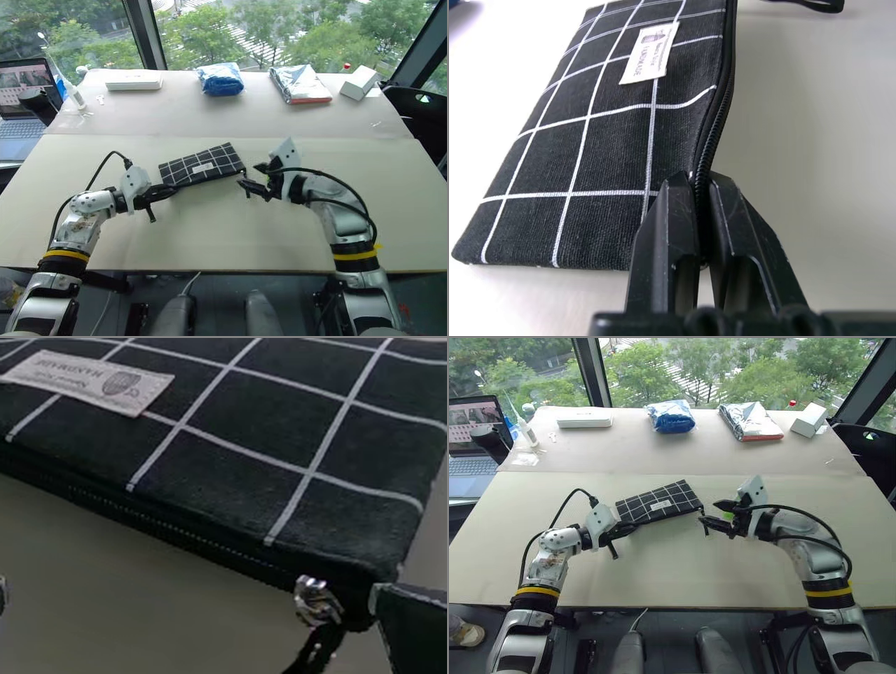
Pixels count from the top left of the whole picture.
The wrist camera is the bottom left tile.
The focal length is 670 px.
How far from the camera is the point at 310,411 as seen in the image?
0.20m

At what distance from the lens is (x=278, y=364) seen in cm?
21.6

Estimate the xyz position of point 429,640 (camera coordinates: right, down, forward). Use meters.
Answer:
(0.026, 0.018, 0.089)

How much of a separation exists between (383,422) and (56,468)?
0.09m

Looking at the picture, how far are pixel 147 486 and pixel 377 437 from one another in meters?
0.06

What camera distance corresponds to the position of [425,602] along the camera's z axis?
0.09 m

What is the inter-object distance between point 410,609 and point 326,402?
113mm

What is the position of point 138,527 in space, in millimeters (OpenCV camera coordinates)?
(-24, 6, 183)

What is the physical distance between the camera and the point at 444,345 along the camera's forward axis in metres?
0.22

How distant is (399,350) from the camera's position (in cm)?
22.1

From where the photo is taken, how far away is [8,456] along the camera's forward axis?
0.20m

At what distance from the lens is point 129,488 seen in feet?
0.57

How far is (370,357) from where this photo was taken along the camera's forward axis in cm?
21.8

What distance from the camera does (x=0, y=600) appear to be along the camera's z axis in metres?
0.10

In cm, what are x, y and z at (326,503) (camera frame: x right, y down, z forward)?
(2.5, -0.1, 16.6)
